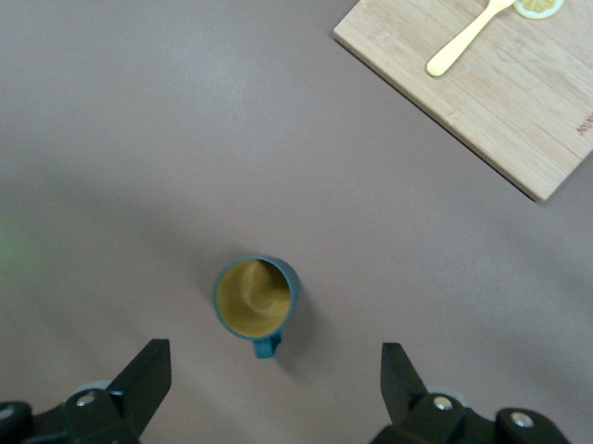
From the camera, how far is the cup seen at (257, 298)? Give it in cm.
43.3cm
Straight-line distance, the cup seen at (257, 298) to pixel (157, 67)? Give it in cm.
33.9cm
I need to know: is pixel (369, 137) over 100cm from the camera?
No
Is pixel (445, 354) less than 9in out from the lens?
No
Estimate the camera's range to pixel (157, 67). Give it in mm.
486mm
